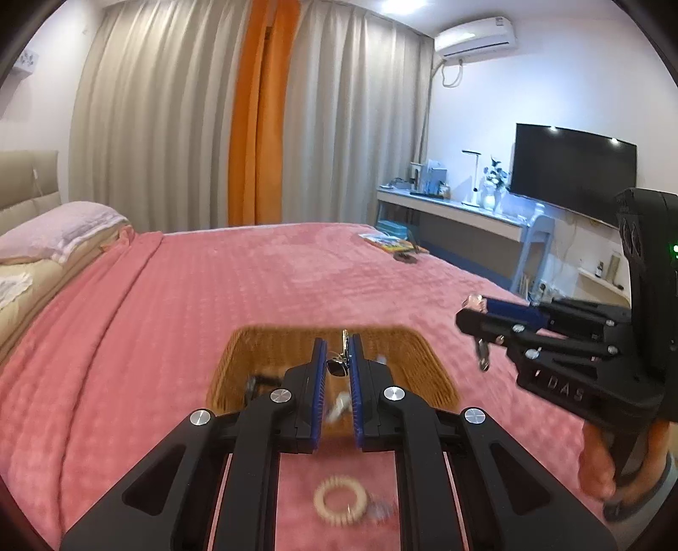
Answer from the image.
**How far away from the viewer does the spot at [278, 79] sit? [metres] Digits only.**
1.52

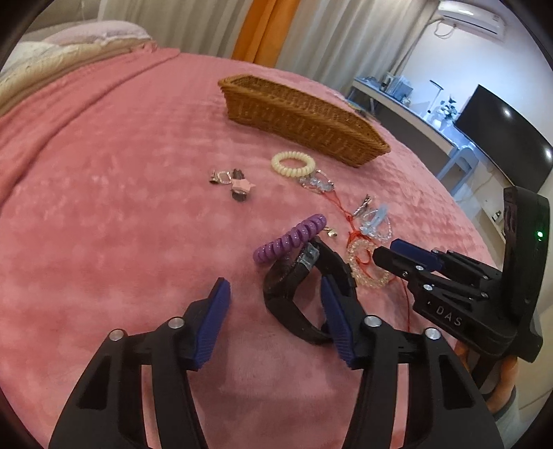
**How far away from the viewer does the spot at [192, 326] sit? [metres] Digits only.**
0.07

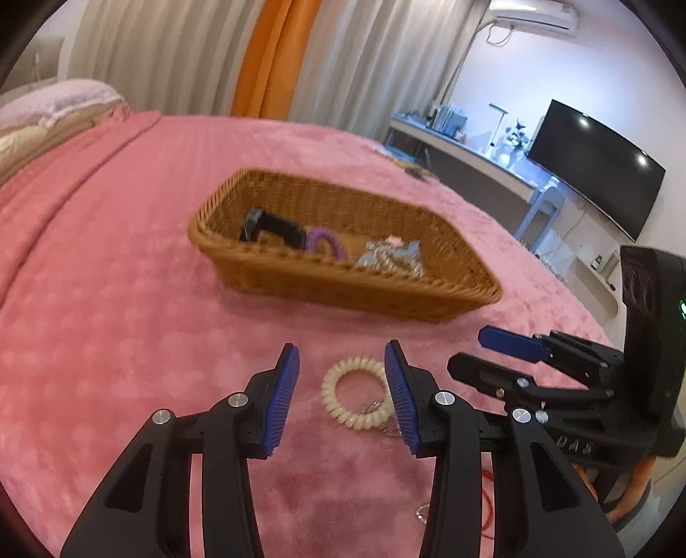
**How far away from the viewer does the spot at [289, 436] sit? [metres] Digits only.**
0.14

